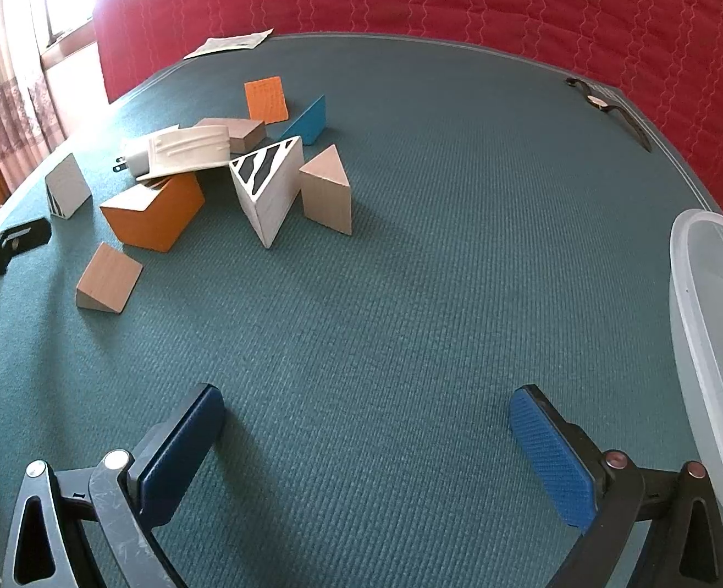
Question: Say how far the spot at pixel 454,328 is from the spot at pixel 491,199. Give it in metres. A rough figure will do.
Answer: 0.09 metres

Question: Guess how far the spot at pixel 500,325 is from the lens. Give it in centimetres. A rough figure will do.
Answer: 13 centimetres

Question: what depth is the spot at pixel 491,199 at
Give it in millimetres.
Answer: 177 millimetres

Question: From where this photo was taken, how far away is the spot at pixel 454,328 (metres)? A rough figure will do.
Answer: 0.13 metres

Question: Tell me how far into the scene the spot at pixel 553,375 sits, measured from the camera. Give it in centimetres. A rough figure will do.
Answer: 12 centimetres

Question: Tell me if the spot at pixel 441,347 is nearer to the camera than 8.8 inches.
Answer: yes

